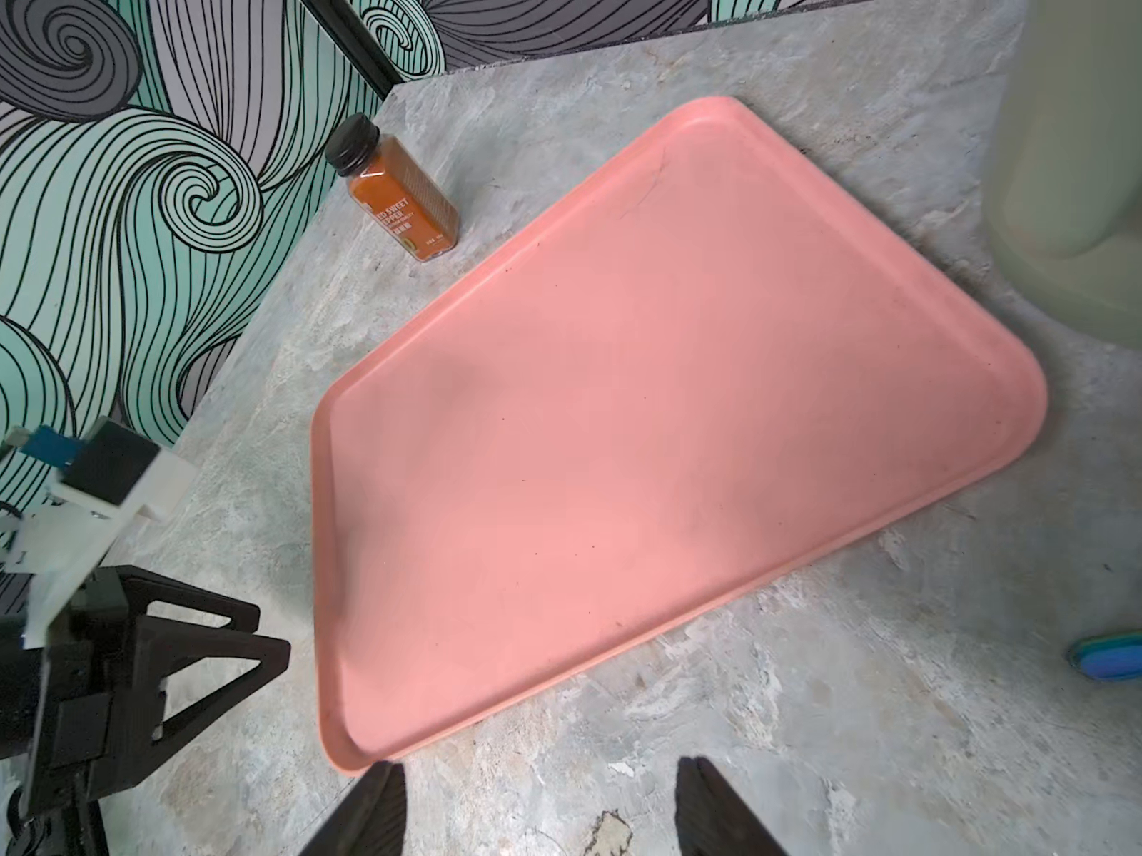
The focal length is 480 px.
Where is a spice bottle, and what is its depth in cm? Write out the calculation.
Pixel: (398, 192)
Edge pixels: (367, 211), (419, 167)
Apparent size = √((419 - 367)² + (211 - 167)²) = 68 px
Real size ≈ 5.2 cm
Distance from the camera = focal length · real size / apparent size = 480 · 5.2 / 68 = 36.7 cm
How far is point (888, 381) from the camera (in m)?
0.21
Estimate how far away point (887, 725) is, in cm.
17.3
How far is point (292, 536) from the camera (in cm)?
38.1
